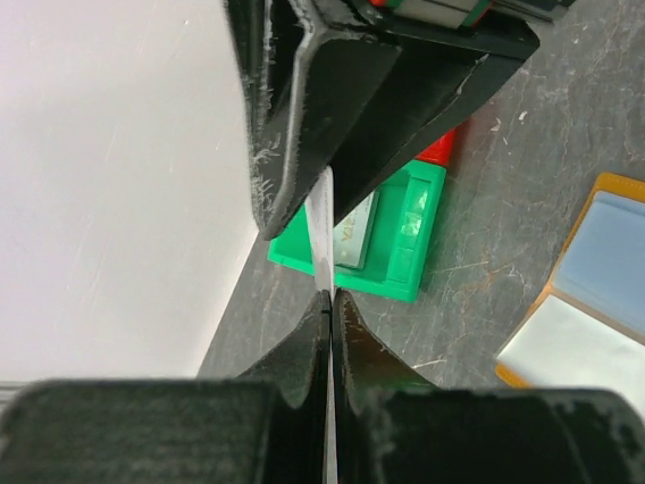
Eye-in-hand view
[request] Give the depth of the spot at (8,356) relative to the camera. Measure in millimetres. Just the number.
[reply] 695
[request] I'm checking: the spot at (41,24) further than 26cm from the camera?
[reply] yes
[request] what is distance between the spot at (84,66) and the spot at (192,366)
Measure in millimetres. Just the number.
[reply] 530
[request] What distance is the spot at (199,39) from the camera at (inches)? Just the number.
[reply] 23.2
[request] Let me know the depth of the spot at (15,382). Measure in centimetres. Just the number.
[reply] 71.4
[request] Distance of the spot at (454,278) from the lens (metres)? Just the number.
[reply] 0.379
